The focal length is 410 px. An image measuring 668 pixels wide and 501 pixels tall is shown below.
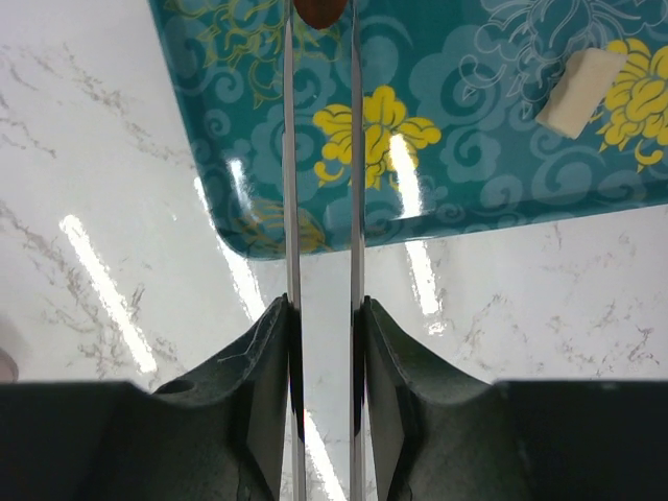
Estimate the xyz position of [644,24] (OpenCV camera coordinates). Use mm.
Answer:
(138, -100, 179)

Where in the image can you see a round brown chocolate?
(318,10)

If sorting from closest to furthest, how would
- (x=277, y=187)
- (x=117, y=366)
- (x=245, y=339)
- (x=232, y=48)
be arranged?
(x=245, y=339)
(x=232, y=48)
(x=277, y=187)
(x=117, y=366)

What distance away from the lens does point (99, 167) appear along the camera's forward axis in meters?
0.219

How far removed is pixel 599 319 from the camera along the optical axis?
0.239 meters

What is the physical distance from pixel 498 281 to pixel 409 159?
0.089 m

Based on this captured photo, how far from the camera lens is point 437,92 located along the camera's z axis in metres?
0.193

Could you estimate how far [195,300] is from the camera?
0.248 m

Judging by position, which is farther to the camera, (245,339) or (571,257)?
(571,257)

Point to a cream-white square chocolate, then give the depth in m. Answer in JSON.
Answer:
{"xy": [579, 92], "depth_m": 0.173}

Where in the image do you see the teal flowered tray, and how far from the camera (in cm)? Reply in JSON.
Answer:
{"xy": [459, 177], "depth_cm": 20.8}

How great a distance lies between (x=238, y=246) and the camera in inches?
8.51

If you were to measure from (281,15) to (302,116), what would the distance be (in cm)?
4.5

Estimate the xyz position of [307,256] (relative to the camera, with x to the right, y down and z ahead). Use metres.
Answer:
(-0.014, 0.003, 0.233)

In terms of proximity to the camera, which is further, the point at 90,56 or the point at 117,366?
the point at 117,366

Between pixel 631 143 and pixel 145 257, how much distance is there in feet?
0.872

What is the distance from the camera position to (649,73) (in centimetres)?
18.6

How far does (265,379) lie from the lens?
8.4 centimetres

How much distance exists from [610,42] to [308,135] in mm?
143

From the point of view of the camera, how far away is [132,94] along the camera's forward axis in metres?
0.205
